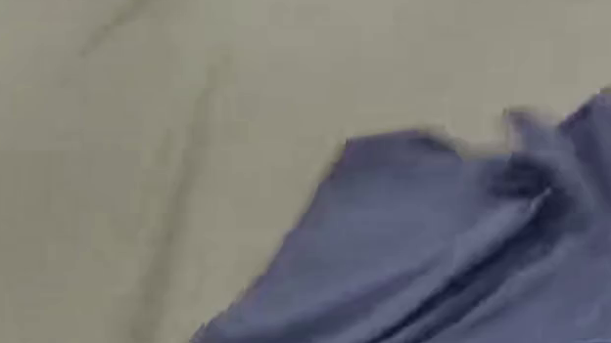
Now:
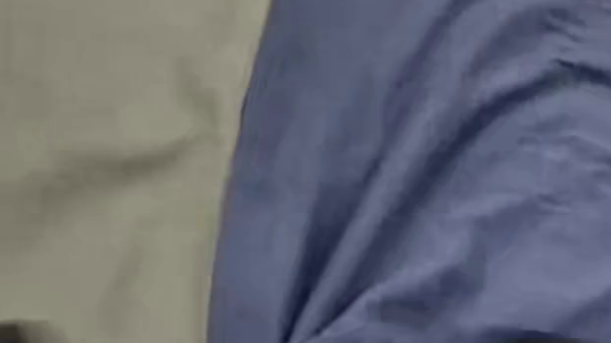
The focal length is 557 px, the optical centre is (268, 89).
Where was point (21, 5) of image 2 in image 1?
out of view
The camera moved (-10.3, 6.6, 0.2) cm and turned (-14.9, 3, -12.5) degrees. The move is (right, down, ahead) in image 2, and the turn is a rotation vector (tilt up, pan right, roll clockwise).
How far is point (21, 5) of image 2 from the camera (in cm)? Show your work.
Match in image 1: out of view, so can't triangulate
Estimated depth ≈ 29.5 cm
